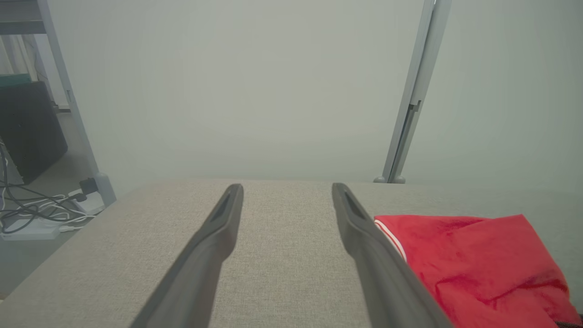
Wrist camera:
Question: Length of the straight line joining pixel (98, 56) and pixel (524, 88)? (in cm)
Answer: 126.7

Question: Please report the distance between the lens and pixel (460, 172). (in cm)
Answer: 78.7

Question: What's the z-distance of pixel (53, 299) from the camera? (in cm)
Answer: 21.5

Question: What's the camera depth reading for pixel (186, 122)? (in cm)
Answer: 67.0

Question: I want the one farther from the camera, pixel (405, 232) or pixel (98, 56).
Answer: pixel (98, 56)

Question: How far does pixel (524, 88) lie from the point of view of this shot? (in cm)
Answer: 65.6

